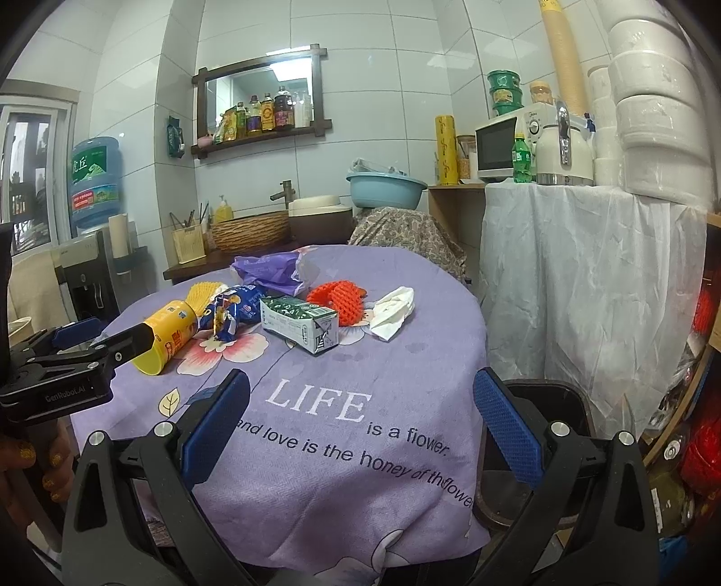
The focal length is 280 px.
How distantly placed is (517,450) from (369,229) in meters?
0.965

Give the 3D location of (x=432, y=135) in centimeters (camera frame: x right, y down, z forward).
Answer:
(39.5, -85.1, 131.3)

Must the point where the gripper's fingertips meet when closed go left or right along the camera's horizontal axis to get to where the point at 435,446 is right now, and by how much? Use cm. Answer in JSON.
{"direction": "right", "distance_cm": 6.1}

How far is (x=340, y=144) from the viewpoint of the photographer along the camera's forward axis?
1.291 metres

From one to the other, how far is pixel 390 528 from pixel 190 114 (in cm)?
177.3

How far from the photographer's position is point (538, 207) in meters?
0.575

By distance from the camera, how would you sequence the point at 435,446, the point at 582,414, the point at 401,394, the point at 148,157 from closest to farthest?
the point at 435,446
the point at 401,394
the point at 582,414
the point at 148,157

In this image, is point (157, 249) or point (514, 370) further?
point (157, 249)

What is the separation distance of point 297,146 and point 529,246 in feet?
3.882

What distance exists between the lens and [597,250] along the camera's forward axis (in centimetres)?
39.5

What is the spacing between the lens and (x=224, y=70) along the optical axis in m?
1.026

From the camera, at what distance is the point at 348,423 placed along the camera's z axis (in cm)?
22.0

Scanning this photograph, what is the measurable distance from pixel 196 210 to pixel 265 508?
4.488 feet

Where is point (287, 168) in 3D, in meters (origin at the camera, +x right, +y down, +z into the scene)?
(-0.378, -0.637, 1.303)

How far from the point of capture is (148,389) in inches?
9.91

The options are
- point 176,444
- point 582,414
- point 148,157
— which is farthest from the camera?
point 148,157

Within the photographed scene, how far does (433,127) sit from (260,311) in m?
1.395

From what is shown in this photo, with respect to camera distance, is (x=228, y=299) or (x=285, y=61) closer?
(x=228, y=299)

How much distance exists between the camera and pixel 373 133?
4.227 ft

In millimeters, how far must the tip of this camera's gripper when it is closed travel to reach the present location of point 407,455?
115

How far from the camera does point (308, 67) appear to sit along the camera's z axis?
3.633 ft

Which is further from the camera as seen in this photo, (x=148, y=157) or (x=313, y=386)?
(x=148, y=157)

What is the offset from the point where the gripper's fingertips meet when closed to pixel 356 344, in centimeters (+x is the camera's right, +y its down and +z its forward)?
(-0.6, 2.9, 21.3)

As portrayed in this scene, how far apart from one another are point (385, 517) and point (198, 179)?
1629mm

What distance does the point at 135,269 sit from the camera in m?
0.919

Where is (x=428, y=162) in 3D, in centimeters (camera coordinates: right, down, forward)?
(36.7, -69.7, 136.3)

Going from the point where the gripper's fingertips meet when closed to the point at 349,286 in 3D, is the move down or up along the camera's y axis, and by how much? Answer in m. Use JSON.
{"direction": "up", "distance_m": 0.044}
